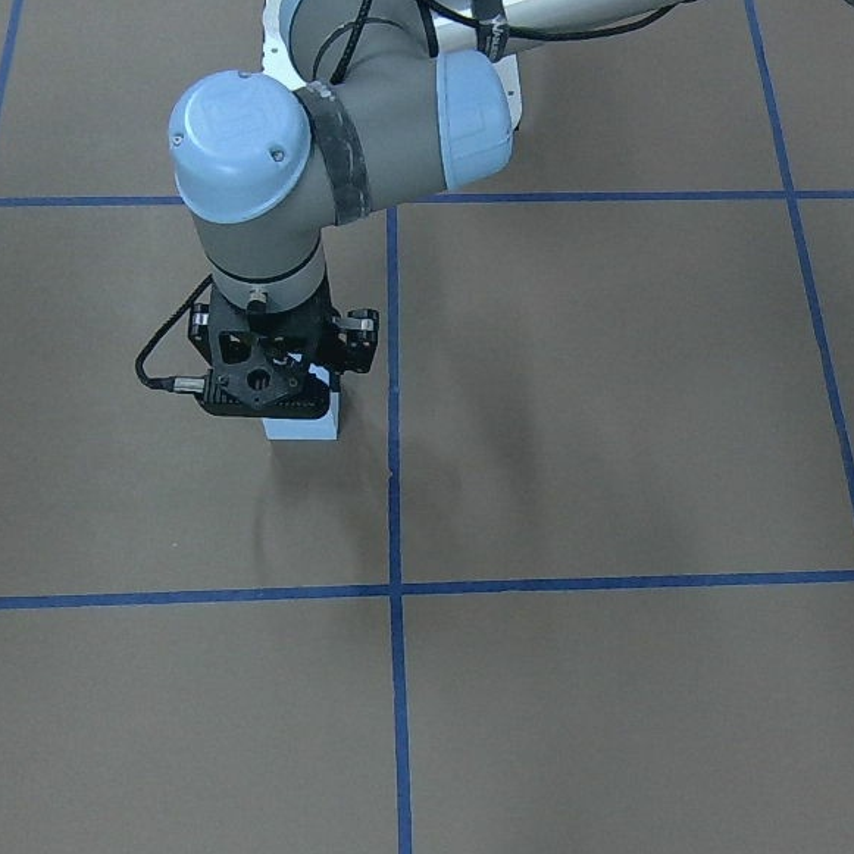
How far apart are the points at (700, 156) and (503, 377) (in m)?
0.329
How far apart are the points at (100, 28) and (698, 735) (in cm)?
92.4
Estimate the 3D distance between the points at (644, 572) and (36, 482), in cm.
51.8
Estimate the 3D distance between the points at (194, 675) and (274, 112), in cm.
45.2
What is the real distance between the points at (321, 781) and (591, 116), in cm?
71.1
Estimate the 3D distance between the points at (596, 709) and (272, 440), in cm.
35.5
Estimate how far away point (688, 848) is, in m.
0.760
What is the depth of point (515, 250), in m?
0.976
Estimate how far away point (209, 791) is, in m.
0.762
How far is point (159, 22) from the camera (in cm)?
108.1
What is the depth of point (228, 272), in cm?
62.6
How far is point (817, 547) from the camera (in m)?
0.873
